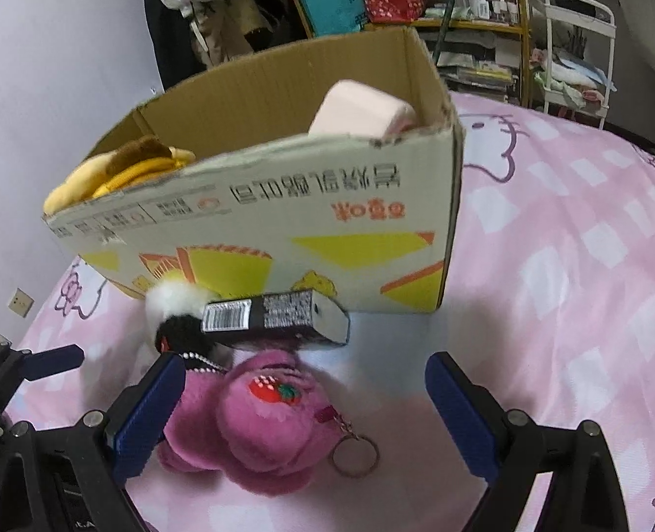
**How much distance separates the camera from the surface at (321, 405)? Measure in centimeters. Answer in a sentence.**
Relative to the camera, the surface at (321, 405) sits at a depth of 11.2 cm.

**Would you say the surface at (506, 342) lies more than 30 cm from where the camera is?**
nope

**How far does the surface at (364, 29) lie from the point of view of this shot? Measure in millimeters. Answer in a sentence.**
The z-distance from the camera to the surface at (364, 29) is 709 mm.

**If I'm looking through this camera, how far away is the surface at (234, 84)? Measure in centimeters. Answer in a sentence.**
Relative to the camera, the surface at (234, 84) sits at a depth of 19.4 cm.

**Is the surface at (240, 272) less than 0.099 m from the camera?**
nope

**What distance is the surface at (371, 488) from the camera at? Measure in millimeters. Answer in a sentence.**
The z-distance from the camera to the surface at (371, 488) is 115 mm.

